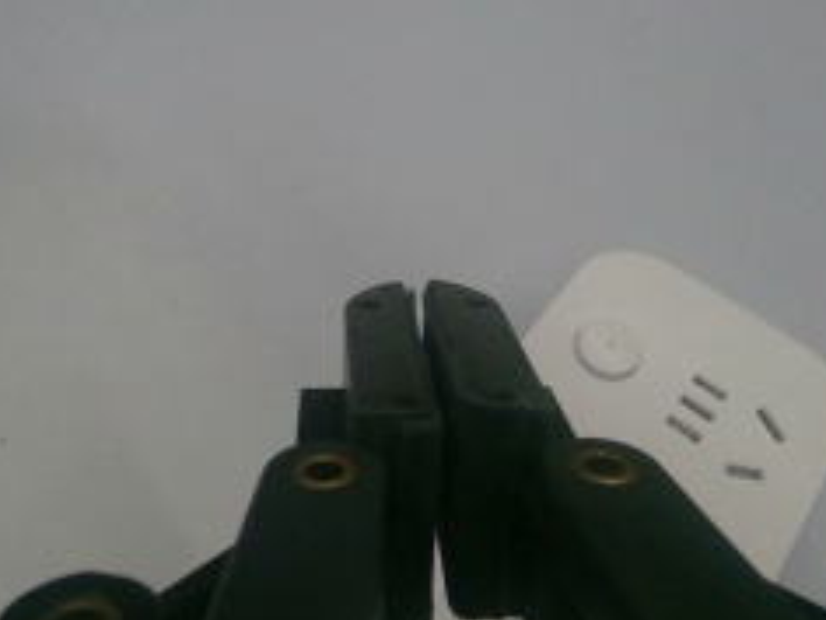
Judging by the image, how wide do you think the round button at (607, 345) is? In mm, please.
~14 mm

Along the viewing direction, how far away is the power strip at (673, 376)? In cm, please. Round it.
~17 cm

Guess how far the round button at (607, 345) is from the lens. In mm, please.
~170 mm

